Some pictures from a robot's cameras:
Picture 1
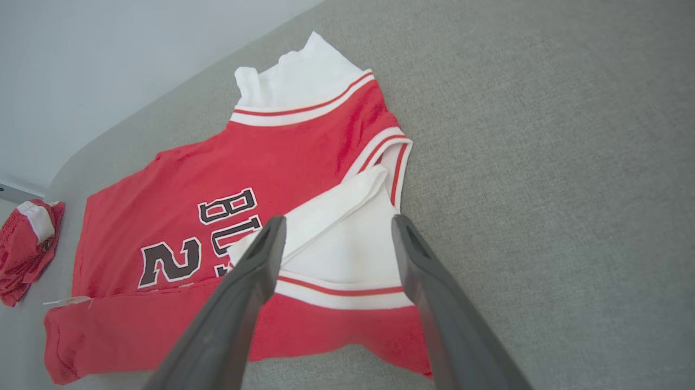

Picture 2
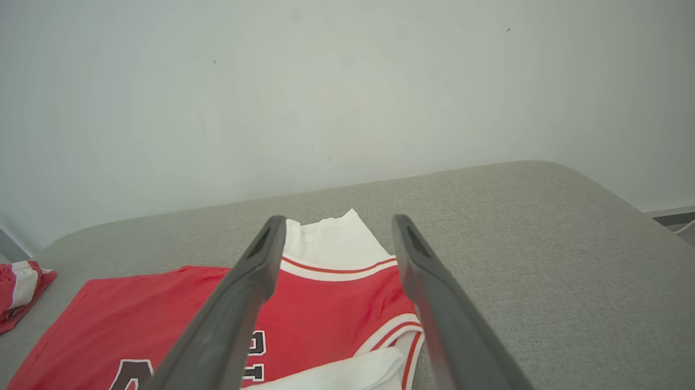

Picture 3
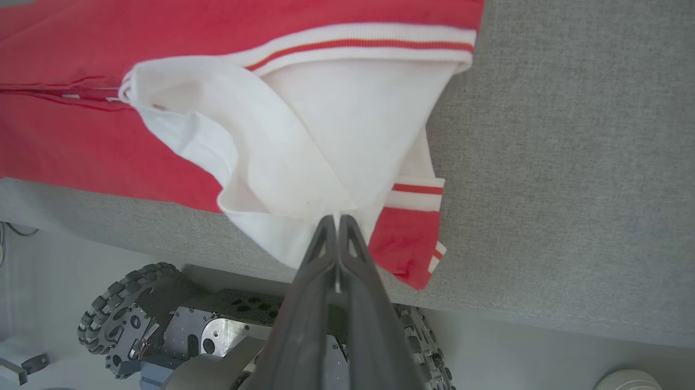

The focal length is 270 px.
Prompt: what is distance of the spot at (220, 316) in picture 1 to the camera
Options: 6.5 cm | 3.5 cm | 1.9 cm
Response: 6.5 cm

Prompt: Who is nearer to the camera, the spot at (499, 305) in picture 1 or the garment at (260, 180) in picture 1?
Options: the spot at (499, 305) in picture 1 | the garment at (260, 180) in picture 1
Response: the spot at (499, 305) in picture 1

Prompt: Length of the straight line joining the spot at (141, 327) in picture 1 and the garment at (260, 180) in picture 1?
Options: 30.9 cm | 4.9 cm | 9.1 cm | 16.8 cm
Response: 16.8 cm

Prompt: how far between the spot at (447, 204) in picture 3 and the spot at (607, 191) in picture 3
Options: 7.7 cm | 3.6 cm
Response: 7.7 cm

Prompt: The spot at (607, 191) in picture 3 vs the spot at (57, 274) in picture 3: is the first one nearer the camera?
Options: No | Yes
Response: Yes

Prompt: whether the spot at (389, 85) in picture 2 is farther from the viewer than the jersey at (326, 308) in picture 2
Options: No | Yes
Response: Yes

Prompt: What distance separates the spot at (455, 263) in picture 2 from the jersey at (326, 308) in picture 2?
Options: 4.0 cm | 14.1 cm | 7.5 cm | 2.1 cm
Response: 14.1 cm

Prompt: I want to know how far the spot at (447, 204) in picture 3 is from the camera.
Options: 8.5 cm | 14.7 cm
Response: 14.7 cm

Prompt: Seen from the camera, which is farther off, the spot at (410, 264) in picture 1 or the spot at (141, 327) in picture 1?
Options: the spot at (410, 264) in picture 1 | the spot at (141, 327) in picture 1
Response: the spot at (141, 327) in picture 1

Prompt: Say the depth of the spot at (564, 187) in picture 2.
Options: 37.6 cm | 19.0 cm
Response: 37.6 cm

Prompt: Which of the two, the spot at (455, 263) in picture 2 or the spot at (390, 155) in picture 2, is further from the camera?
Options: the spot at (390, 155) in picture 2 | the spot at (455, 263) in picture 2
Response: the spot at (390, 155) in picture 2

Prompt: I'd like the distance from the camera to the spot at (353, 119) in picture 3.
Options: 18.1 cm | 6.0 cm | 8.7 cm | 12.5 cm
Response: 12.5 cm

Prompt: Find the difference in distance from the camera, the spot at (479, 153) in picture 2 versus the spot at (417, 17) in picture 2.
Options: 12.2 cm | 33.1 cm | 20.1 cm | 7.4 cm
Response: 12.2 cm

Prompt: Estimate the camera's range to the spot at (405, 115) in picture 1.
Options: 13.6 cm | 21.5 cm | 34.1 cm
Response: 21.5 cm

